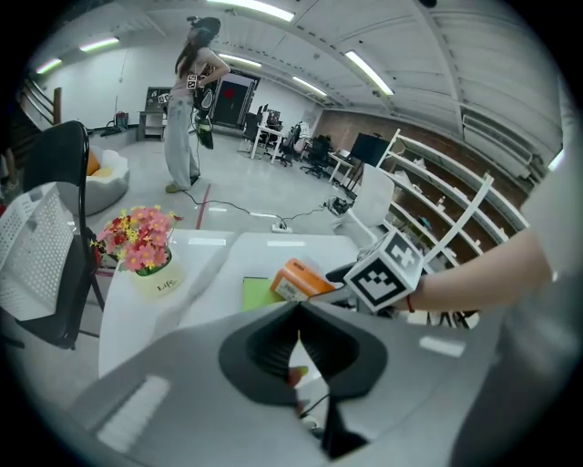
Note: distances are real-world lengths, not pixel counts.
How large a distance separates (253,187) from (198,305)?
1760 millimetres

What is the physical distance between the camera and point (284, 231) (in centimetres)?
125.5

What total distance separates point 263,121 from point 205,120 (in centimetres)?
193.8

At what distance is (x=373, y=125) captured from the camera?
10.379 feet

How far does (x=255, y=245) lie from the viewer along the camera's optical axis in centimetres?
46.8

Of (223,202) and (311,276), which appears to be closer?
(311,276)

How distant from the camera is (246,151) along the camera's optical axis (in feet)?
10.169

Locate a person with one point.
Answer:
[187,119]

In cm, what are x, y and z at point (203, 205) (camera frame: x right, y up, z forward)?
(-87.0, 26.3, 113.9)

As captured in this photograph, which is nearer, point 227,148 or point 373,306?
point 373,306

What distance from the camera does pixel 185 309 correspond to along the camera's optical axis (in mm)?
241

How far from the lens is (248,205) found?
1411 mm

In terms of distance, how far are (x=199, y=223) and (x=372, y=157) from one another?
3.745m

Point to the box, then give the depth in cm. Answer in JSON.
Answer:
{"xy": [296, 279], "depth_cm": 29.0}

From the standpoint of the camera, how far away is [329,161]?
397.9 cm

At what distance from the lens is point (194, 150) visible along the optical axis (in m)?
2.101

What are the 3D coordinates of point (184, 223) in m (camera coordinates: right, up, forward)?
(-0.873, 0.076, 0.902)

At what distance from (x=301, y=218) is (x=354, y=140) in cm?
397.5
